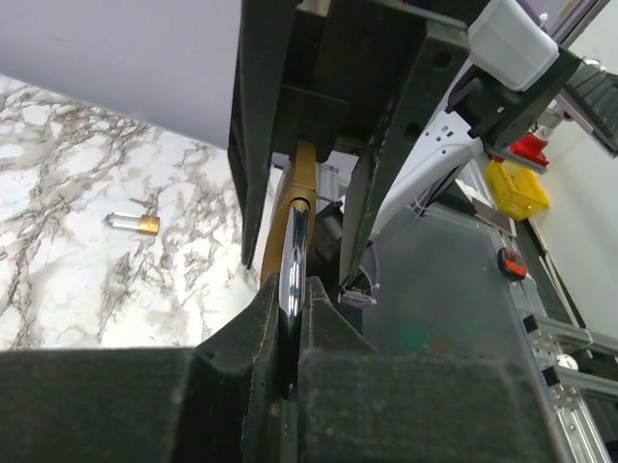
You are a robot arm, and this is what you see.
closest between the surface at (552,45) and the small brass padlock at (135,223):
surface at (552,45)
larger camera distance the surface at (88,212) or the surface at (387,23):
surface at (88,212)
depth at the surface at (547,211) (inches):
107
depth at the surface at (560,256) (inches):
100
